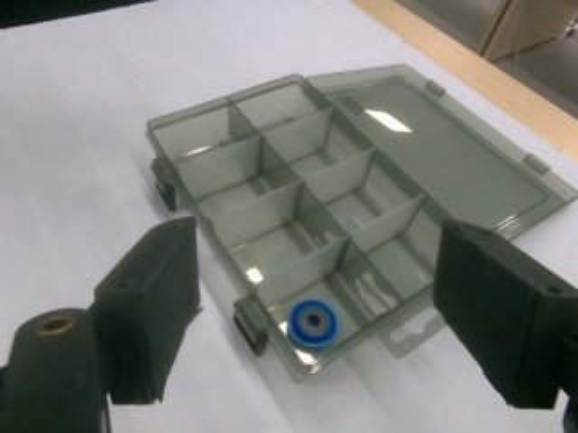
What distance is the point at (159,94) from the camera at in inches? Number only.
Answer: 14.0
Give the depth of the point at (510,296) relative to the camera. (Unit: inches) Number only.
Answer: 2.9
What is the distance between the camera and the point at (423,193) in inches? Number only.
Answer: 10.0
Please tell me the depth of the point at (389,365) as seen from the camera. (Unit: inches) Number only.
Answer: 8.9
